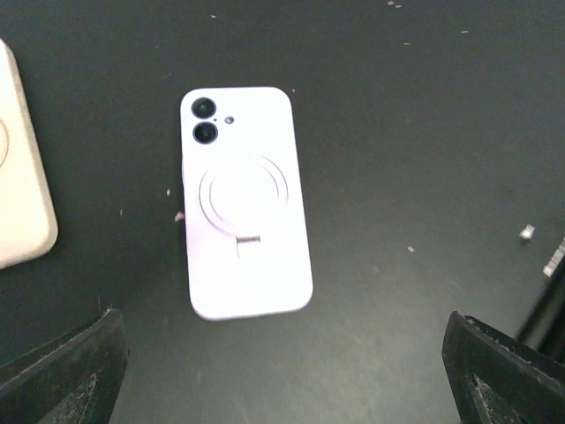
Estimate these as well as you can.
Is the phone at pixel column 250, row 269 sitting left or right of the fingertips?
The answer is left.
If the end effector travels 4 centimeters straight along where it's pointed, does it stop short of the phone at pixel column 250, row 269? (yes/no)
yes
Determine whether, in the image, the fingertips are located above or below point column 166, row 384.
In the image, the fingertips are above point column 166, row 384.
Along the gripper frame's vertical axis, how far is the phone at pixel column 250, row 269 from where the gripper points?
Move 5.3 centimeters down.
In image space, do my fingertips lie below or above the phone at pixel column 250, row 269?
In the image, the fingertips are below the phone at pixel column 250, row 269.
